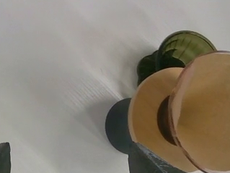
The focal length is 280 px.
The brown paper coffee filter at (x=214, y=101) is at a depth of 30.6 centimeters.
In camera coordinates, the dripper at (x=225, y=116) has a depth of 29.7 centimeters.
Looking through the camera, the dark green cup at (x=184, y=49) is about 45.9 centimeters away.
